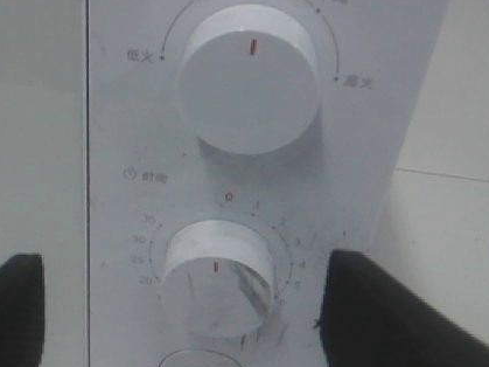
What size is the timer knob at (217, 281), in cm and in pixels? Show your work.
True size ≈ 4.0 cm
Opposite edges: (217, 220), (217, 337)
Size in the image = 337 - 220 = 117 px
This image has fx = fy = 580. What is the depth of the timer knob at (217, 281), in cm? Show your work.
Distance from the camera = focal length × true size / size in the image = 580 × 4.0 / 117 = 19.8 cm
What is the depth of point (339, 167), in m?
0.175
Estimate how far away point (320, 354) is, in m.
0.220
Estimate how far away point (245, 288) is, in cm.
18.3
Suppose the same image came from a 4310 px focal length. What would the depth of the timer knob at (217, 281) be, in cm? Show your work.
Distance from the camera = focal length × true size / size in the image = 4310 × 4.0 / 117 = 147.4 cm
